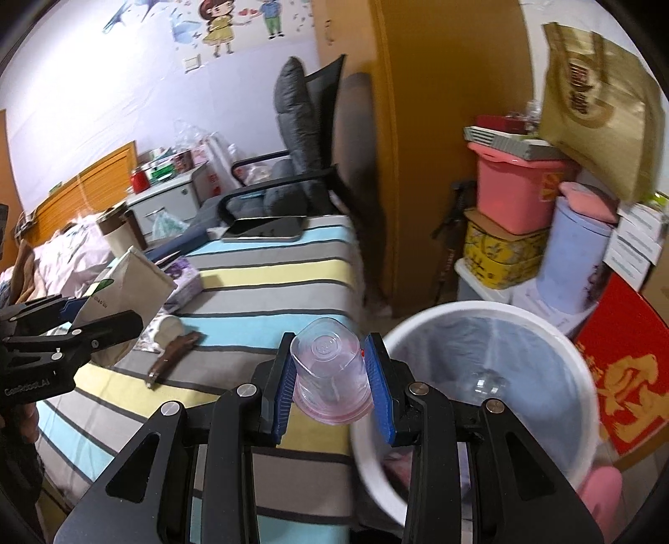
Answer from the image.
(1) closer one? point (470,197) / point (207,261)
Solution: point (207,261)
(2) Can you tell how far point (451,259) is from the camera? Give it in mm.
Solution: ~738 millimeters
(3) Estimate how far point (469,275) lies from point (381,293) in the physical scene. Give it in mm.
Solution: ~331 millimeters
